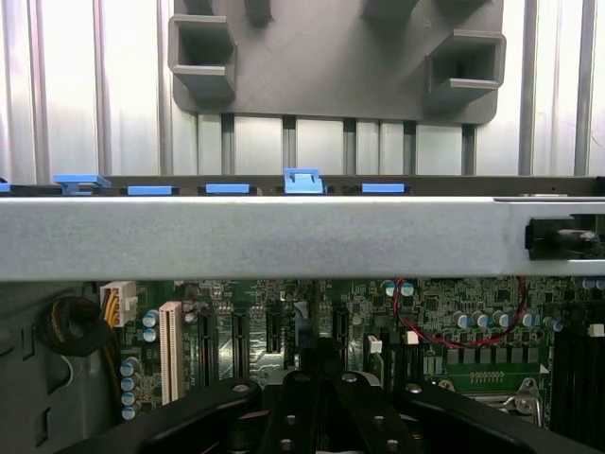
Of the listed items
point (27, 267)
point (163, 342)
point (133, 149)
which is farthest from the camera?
point (133, 149)

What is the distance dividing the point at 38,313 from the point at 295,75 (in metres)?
0.192

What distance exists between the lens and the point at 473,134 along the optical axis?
249 mm

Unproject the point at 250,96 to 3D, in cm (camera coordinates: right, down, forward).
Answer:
(-3.2, -8.6, 23.7)

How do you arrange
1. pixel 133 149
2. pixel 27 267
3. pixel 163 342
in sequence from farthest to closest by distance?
pixel 133 149
pixel 163 342
pixel 27 267

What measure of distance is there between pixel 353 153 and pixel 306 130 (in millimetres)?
34

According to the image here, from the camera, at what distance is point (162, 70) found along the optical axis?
23.9 centimetres

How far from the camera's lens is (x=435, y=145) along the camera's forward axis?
248 mm

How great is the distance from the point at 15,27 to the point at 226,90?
14.1cm

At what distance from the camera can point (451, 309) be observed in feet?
0.766

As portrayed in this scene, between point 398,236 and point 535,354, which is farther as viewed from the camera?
point 535,354

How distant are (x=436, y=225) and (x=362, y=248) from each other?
1.6 cm

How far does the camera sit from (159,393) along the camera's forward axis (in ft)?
0.748

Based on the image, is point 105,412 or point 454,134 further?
point 454,134

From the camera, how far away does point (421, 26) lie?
0.239 meters

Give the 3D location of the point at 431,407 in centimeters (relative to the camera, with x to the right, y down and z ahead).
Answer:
(3.2, 4.4, 9.1)

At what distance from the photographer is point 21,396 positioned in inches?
6.11

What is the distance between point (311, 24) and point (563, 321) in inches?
9.81

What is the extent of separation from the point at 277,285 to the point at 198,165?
9.4cm

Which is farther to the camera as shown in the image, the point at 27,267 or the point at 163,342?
the point at 163,342

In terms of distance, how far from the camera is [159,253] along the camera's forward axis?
0.244ft

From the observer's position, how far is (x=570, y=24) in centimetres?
24.7

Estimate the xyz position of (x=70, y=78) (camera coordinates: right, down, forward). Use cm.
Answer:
(-14.8, -9.7, 23.5)
